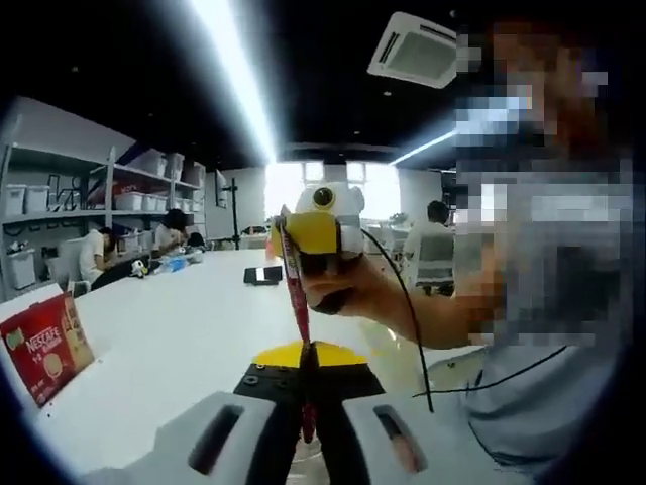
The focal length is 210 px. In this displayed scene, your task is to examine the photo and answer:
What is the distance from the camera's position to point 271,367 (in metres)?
0.081

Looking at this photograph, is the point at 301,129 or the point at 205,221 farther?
the point at 205,221

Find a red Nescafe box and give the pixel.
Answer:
[44, 349]

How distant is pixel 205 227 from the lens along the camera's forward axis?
455.7cm

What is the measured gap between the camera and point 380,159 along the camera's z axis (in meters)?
4.957

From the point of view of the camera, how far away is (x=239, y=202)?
16.475 feet

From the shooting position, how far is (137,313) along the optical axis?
490 millimetres

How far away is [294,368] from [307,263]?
0.135 metres

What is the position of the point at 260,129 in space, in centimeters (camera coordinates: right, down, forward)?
(-89.2, -190.6, 310.4)

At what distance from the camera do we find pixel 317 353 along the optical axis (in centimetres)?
9.6

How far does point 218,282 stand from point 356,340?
0.702 metres

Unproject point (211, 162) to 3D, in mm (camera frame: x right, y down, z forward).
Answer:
(-2544, -2030, 4543)

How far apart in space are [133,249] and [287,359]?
3130 mm

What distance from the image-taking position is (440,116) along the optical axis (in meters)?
2.464

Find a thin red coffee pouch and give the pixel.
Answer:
[296, 303]

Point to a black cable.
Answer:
[416,324]

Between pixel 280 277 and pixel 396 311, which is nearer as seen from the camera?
pixel 396 311

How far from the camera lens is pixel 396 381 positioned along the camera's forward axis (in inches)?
11.38

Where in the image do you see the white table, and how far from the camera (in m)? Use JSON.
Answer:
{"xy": [172, 344], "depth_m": 0.381}

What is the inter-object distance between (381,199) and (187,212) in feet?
14.657
